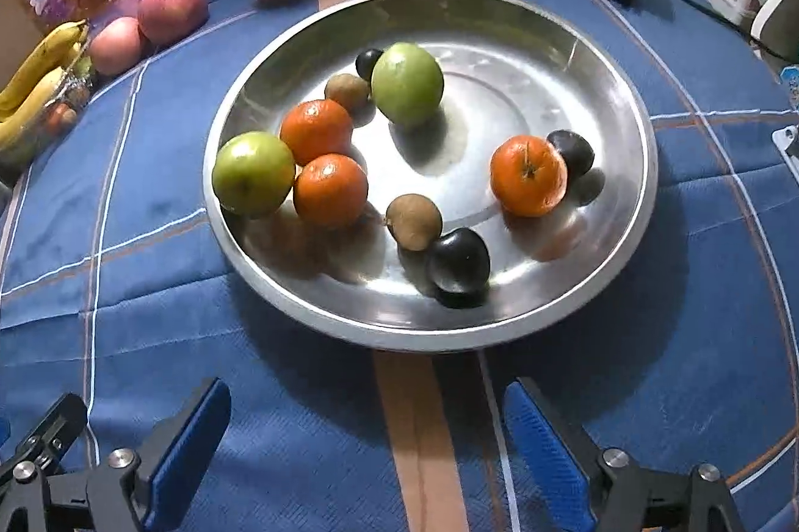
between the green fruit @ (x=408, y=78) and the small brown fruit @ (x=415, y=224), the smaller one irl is the small brown fruit.
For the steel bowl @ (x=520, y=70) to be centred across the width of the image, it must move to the left.
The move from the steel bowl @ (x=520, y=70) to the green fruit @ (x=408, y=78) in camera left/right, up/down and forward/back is 3 in to the left, 1 in down and 1 in back.
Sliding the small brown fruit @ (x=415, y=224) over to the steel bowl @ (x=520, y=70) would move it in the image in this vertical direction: up.
